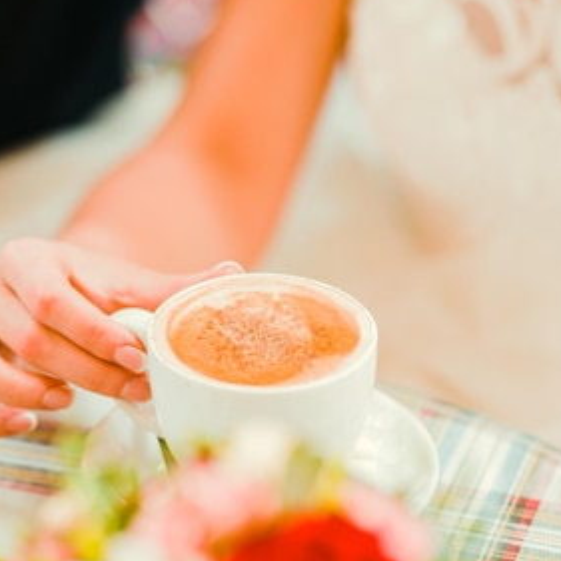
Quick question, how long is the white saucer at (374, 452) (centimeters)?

It measures roughly 15.7 centimeters.

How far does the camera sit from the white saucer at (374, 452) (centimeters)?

Estimated at 100.7 centimeters.

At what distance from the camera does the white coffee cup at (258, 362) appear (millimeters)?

Maybe 922 millimeters.

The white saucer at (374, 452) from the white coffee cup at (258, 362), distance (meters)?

About 0.107 meters, straight-line.

